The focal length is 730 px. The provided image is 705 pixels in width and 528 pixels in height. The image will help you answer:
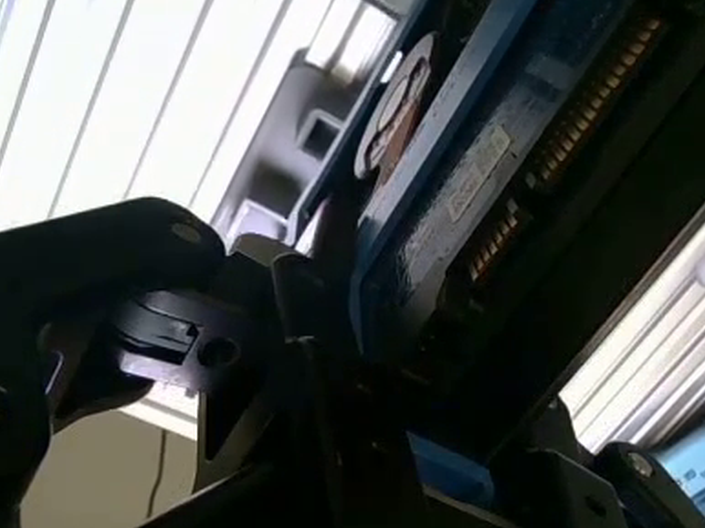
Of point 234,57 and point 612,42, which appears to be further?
point 234,57

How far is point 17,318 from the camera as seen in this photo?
0.08m

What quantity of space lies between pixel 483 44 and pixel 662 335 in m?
0.46

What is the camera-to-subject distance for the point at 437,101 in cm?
13.6

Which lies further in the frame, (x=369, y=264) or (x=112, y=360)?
(x=369, y=264)

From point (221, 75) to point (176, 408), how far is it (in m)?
0.26

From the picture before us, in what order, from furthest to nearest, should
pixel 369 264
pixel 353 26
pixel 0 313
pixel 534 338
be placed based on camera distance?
pixel 353 26 > pixel 369 264 > pixel 534 338 > pixel 0 313

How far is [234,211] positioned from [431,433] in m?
0.39

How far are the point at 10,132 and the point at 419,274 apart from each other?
42.6cm

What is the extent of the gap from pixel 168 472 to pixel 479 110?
0.53m

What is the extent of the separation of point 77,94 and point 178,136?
0.211 feet

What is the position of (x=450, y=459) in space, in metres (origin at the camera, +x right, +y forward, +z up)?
(0.015, 0.107, -0.029)

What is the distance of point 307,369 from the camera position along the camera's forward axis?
94mm

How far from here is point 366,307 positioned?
12.9 centimetres

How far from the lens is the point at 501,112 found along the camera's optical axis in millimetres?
113

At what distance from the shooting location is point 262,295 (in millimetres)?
116

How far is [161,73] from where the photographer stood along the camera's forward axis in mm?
447

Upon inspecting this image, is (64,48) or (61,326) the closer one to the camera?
(61,326)

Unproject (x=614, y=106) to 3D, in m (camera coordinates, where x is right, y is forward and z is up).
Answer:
(0.034, 0.094, 0.020)

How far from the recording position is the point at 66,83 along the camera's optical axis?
1.478 feet

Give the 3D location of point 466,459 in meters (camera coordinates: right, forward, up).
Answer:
(0.018, 0.109, -0.030)

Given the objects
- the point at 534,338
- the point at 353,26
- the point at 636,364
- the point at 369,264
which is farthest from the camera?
the point at 636,364

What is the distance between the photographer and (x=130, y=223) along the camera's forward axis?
0.11m
